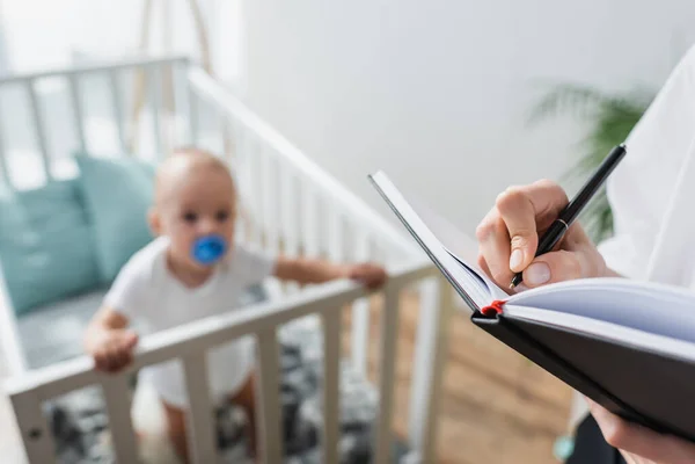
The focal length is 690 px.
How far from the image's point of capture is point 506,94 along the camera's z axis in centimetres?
172

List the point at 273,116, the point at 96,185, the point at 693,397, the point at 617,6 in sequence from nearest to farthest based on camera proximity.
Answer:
1. the point at 693,397
2. the point at 617,6
3. the point at 96,185
4. the point at 273,116

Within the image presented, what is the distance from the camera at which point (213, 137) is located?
2.20 meters

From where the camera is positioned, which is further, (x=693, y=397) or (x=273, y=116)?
(x=273, y=116)

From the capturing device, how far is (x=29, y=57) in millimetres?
2061

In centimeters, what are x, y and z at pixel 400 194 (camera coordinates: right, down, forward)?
(4, -3, 57)

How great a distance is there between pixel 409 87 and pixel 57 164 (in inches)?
42.6

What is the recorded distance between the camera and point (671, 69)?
55.7 inches

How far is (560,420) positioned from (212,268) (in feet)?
3.31

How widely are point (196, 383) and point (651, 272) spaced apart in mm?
616

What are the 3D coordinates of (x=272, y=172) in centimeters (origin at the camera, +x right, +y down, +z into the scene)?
(-18, -15, 169)

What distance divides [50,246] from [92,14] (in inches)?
32.6

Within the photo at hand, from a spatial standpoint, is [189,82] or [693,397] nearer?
[693,397]

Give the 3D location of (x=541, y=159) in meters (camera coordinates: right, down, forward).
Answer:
(0.48, -0.18, 1.71)

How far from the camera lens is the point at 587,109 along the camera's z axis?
61.9 inches

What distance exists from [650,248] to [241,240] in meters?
1.39

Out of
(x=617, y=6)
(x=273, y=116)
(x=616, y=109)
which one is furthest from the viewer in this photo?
(x=273, y=116)

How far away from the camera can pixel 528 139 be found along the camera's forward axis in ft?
5.63

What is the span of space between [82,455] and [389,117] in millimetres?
1179

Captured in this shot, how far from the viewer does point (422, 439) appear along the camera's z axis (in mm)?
1370

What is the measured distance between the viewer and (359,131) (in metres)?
2.07

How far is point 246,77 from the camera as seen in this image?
7.91 feet
